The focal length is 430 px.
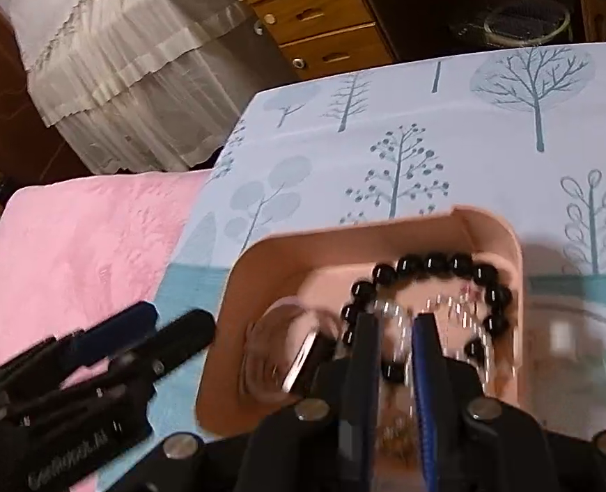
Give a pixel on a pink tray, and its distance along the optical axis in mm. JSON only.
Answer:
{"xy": [232, 362], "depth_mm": 259}

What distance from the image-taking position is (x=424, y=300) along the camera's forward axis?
0.767 feet

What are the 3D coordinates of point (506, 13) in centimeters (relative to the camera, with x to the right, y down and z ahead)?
(53.6, -64.4, 94.5)

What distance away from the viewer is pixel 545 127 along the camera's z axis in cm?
24.4

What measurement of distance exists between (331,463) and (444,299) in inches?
6.62

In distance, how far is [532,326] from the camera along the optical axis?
19.4cm

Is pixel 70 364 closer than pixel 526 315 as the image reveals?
No

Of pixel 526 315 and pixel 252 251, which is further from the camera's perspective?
pixel 252 251

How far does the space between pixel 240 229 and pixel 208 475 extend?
0.967 feet

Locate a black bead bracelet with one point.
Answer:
(434,268)

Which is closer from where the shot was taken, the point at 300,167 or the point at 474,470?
the point at 474,470

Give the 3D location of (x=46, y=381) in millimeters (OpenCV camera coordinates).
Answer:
(-134, 69, 181)

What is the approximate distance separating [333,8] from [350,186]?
839 millimetres

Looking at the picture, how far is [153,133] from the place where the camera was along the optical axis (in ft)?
5.139

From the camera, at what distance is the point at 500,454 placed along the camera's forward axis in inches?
2.51

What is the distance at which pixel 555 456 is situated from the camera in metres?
0.066

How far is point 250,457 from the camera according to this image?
0.071 meters

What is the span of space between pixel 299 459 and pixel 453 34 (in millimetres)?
1229

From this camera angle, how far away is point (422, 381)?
0.305ft
